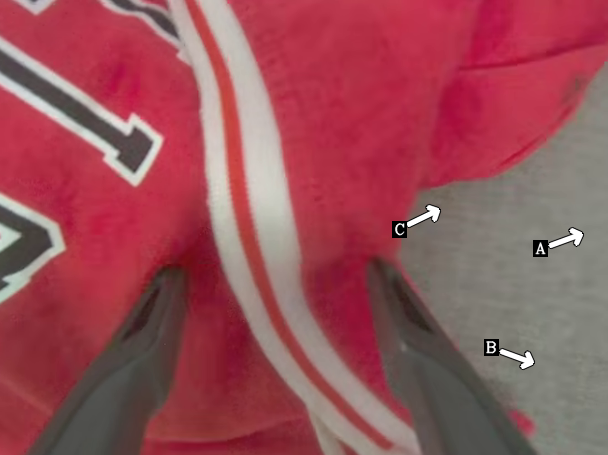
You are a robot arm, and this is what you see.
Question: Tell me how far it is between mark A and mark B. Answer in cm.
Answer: ~4 centimeters

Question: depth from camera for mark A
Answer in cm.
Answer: ~14 centimeters

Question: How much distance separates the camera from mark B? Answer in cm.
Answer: ~14 centimeters

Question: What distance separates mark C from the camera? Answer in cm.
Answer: ~15 centimeters

